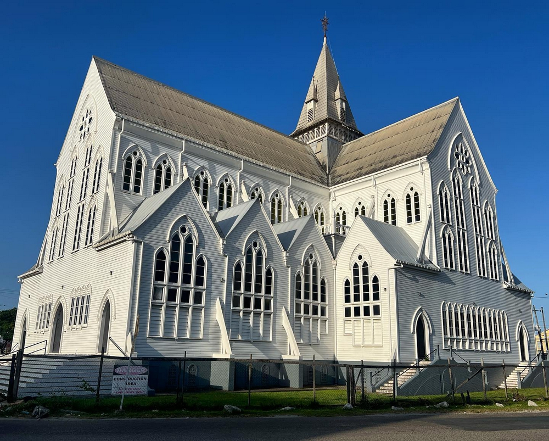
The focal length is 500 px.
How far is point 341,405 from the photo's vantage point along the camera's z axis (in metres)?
19.0

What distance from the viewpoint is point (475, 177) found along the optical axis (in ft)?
143

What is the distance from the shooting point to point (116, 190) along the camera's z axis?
31.0m

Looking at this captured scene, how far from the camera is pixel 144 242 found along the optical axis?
86.7 ft

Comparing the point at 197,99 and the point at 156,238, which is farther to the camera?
the point at 197,99

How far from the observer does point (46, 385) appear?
782 inches

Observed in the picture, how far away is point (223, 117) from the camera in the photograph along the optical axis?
4306 centimetres

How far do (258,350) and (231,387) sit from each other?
12.9 ft

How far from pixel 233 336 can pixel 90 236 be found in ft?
36.1

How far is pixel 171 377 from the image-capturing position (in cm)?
2605

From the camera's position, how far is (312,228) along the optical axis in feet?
116

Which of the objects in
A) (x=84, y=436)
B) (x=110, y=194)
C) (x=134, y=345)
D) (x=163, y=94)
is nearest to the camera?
(x=84, y=436)

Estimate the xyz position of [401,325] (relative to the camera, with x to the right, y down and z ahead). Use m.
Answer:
(8.06, 6.68, 31.88)

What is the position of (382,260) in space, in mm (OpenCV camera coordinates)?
(7164, 2625, 33219)

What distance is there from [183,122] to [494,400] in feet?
89.0

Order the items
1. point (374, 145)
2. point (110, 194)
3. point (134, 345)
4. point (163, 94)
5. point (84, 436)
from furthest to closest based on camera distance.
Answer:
point (374, 145)
point (163, 94)
point (110, 194)
point (134, 345)
point (84, 436)

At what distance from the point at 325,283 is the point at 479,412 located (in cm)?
1744

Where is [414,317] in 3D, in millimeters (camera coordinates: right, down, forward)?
(9245, 6405, 32969)

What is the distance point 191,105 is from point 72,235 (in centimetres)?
1414

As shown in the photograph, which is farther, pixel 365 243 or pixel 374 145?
pixel 374 145

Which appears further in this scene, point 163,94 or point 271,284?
point 163,94

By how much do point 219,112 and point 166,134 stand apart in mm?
10233

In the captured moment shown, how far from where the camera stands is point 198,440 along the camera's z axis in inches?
453
